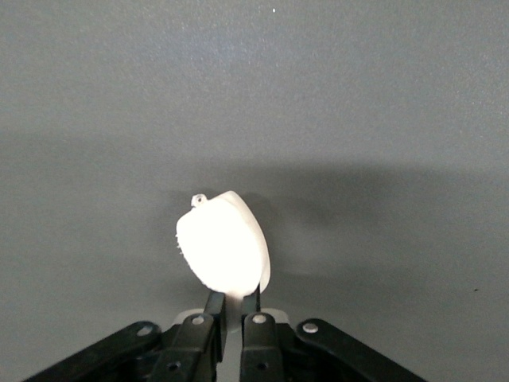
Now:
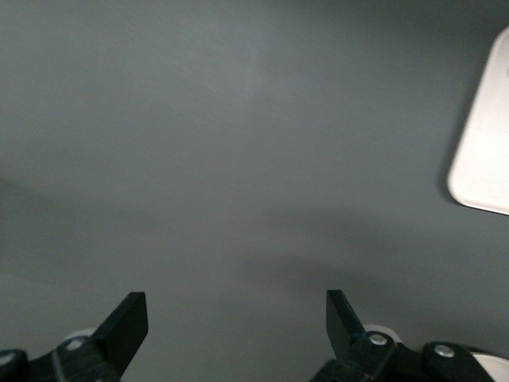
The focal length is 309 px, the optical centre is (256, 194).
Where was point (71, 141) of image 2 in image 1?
out of view
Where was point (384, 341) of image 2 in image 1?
on the gripper
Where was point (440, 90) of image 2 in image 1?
out of view
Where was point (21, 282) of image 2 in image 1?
out of view
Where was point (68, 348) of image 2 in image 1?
on the gripper
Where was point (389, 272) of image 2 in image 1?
out of view
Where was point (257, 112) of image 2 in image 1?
out of view
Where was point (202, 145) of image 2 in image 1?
[289, 112]
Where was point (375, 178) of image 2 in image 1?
out of view
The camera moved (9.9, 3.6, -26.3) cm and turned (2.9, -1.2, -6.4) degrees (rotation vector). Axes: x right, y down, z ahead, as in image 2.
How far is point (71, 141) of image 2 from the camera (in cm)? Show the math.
Same point in image 1: out of view, so can't triangulate
Depth by eye ≈ 44.2 cm
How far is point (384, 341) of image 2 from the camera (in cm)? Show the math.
Same point in image 1: it moves with the camera, so can't triangulate
Depth by eye ≈ 10.4 cm
